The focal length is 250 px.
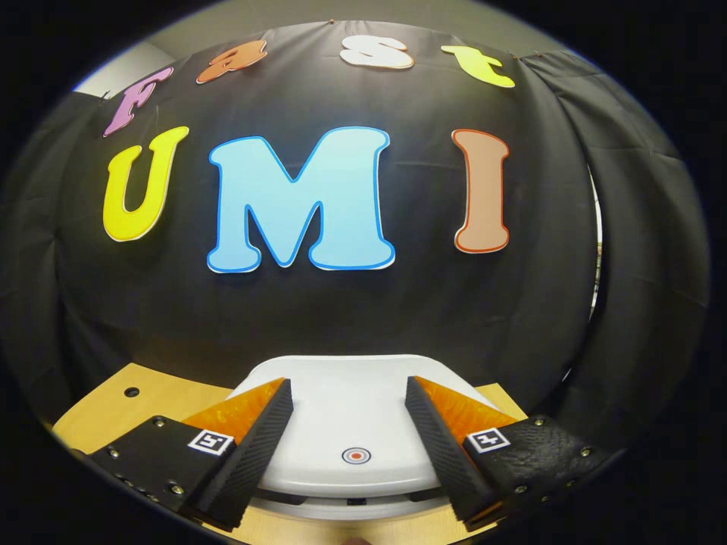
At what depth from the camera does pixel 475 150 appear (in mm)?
398

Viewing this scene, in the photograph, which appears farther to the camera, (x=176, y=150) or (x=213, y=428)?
(x=176, y=150)

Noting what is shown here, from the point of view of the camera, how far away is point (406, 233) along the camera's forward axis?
418 mm

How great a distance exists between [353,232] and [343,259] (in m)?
0.053

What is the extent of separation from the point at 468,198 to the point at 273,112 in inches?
17.07

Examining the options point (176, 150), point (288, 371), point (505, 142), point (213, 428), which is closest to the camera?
point (213, 428)

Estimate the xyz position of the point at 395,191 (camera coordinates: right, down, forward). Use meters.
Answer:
(0.058, -0.161, 0.399)

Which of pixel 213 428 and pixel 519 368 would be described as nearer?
pixel 213 428

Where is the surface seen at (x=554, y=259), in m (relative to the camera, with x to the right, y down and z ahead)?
(0.476, -0.042, 0.458)

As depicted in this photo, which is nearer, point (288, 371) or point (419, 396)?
point (419, 396)

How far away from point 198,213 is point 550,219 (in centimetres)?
77.7

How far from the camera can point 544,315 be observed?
0.490 meters

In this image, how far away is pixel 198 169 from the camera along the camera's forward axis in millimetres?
355

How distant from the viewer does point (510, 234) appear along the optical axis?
0.463m

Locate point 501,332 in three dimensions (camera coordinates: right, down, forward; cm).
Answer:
(35.4, 16.9, 52.3)

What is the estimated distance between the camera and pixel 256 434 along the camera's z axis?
0.242 ft

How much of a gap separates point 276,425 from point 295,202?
1.194 ft

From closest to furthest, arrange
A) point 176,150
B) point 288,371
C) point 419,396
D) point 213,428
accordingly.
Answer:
point 213,428
point 419,396
point 288,371
point 176,150

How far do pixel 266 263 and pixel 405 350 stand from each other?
0.349 metres

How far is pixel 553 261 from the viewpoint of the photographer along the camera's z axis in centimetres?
46.1

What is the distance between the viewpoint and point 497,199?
1.424ft

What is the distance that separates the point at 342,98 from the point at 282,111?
0.122m

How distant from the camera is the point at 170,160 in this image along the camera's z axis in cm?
33.1
